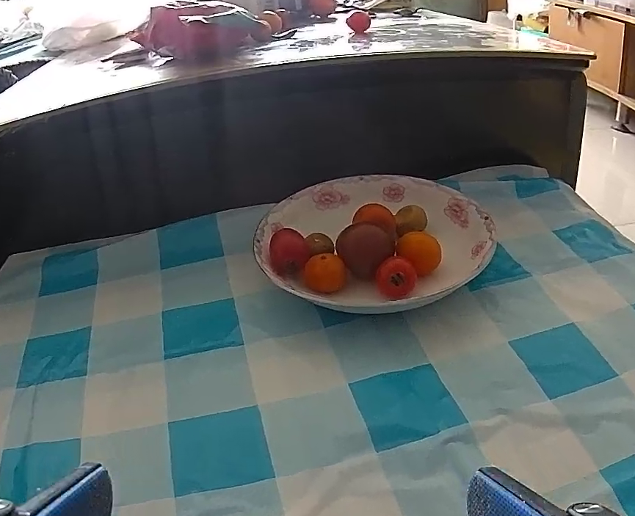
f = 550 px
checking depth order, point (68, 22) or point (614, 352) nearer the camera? point (614, 352)
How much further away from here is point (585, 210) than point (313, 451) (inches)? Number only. 7.6
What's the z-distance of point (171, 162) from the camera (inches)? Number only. 17.8
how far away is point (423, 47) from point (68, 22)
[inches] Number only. 29.9
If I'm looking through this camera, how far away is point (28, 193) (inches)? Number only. 17.1
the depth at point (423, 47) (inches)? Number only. 17.9
